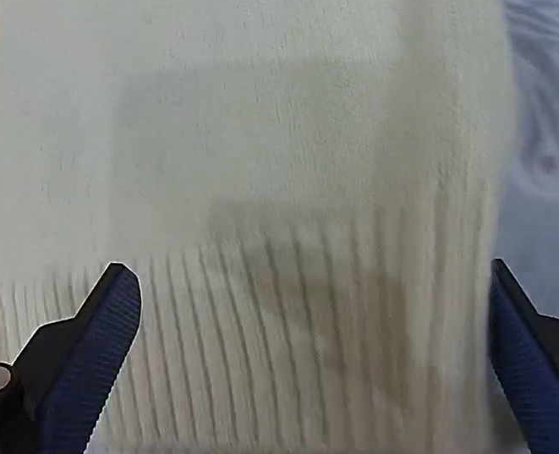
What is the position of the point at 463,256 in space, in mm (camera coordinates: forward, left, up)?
(111, -40, -7)

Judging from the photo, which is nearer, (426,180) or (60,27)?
(426,180)

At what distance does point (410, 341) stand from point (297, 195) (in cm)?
5.1

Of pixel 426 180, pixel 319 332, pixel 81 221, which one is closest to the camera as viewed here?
pixel 426 180

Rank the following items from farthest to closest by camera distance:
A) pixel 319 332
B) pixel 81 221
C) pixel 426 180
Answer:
pixel 81 221, pixel 319 332, pixel 426 180

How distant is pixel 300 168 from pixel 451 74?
0.161 feet

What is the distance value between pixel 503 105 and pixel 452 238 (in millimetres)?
34

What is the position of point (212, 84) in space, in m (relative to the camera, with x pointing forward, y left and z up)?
(0.159, 0.021, 0.044)

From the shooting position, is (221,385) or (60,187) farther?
(60,187)

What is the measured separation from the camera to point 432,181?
117mm

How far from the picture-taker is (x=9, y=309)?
192 millimetres

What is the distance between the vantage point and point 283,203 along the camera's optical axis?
14.6cm

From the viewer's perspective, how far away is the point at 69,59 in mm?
190

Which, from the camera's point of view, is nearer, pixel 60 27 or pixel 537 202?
pixel 537 202

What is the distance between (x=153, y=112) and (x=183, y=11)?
0.121ft

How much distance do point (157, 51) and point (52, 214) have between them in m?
0.07

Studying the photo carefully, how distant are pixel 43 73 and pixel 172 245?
10.0 cm

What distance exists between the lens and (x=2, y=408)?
7.2 centimetres

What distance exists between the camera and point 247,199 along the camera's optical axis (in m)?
0.15

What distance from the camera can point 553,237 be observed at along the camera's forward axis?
0.387ft

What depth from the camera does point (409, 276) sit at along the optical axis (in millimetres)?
121

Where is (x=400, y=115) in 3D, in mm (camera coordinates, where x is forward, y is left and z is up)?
(130, -31, 28)

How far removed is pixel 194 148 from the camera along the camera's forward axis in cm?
16.0
